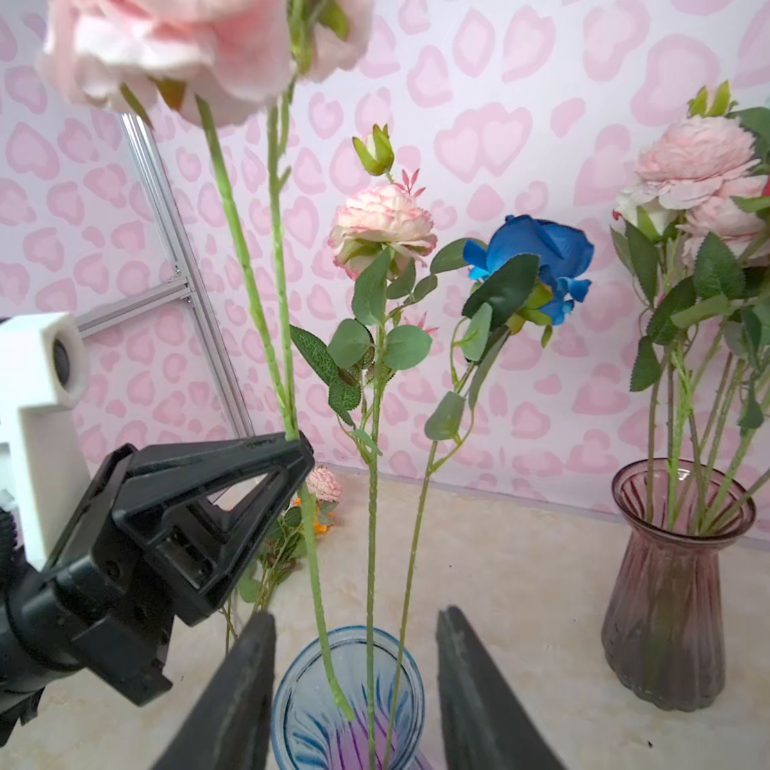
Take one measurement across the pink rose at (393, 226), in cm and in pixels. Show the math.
Real size ≈ 7.3 cm
Endpoints: (328, 240), (431, 219)
Size in pixels = √((431 − 328)² + (240 − 219)²) = 105 px
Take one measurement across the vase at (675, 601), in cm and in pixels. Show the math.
Real size ≈ 22.5 cm
Endpoints: (668, 709), (686, 461)
Size in pixels = √((686 − 668)² + (709 − 461)²) = 249 px
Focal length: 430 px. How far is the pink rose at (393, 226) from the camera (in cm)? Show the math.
Distance from the camera = focal length × real size / size in pixels = 430 × 7.3 / 105 = 29.9 cm
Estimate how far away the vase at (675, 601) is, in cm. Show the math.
Distance from the camera = focal length × real size / size in pixels = 430 × 22.5 / 249 = 38.9 cm
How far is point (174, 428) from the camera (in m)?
0.895
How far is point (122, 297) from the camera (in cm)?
79.3
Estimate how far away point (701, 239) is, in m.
0.330
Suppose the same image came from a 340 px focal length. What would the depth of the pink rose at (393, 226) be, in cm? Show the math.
Distance from the camera = focal length × real size / size in pixels = 340 × 7.3 / 105 = 23.6 cm
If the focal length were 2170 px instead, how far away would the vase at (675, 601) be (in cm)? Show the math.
Distance from the camera = focal length × real size / size in pixels = 2170 × 22.5 / 249 = 196.1 cm
